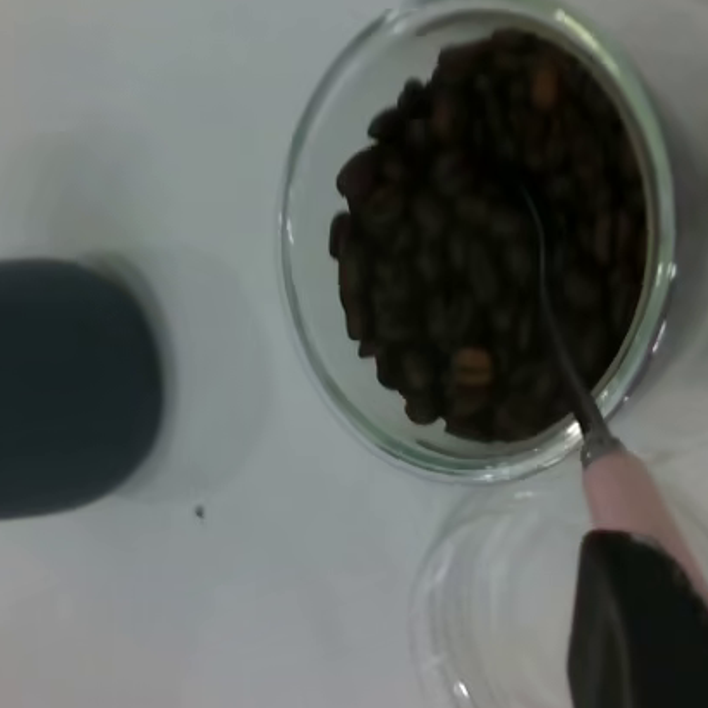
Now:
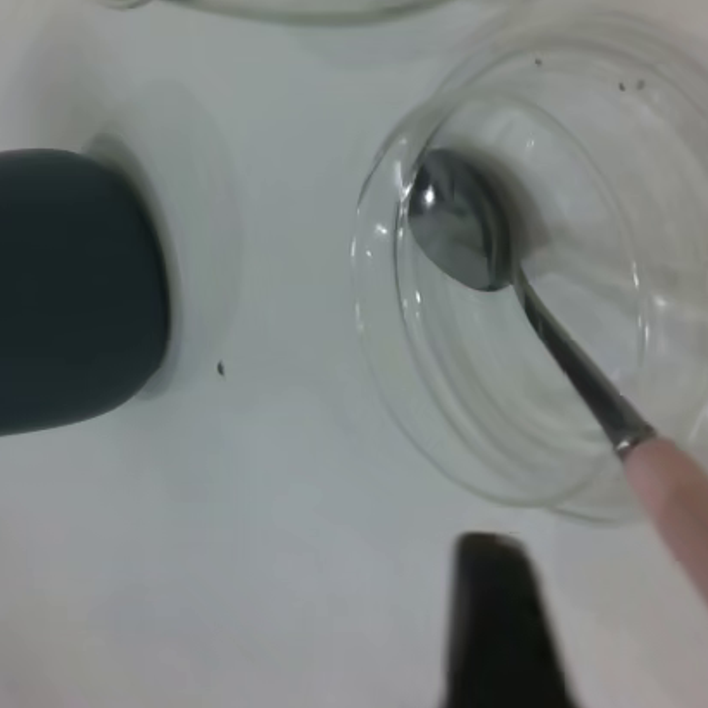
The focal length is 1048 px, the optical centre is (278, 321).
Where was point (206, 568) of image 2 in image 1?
[121, 651]
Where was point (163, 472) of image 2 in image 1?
[96, 555]
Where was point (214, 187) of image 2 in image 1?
[240, 368]
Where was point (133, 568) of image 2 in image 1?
[30, 615]
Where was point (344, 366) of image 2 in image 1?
[332, 571]
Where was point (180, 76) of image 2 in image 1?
[233, 264]
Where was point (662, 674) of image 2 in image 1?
out of view
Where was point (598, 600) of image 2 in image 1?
out of view
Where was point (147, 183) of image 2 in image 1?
[163, 323]
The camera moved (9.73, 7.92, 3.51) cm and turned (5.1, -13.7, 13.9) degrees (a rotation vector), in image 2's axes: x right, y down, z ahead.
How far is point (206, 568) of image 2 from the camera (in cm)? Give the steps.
Match in image 1: (121, 651)
Lens distortion: small
With the camera's turn undone = (121, 651) rotated by (-5.1, 13.7, -13.9) degrees = (468, 756)
Disparity in x = 468 - 206 = 262 px
Pixels from centre = 468 - 278 = 190 px
Depth = (focal length * move right - pixels from centre * move ahead) / disparity = (1048 * 9.73 - 190 * 3.51) / 262 = (10197.04 - 666.9) / 262 = 9530.14 / 262 = 36.4 cm
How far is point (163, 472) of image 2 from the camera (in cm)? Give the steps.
Match in image 1: (96, 555)
Lens distortion: small
With the camera's turn undone = (96, 555) rotated by (-5.1, 13.7, -13.9) degrees = (419, 660)
Disparity in x = 419 - 163 = 256 px
Pixels from centre = 419 - 278 = 141 px
Depth = (focal length * move right - pixels from centre * move ahead) / disparity = (1048 * 9.73 - 141 * 3.51) / 256 = (10197.04 - 494.91) / 256 = 9702.13 / 256 = 37.9 cm
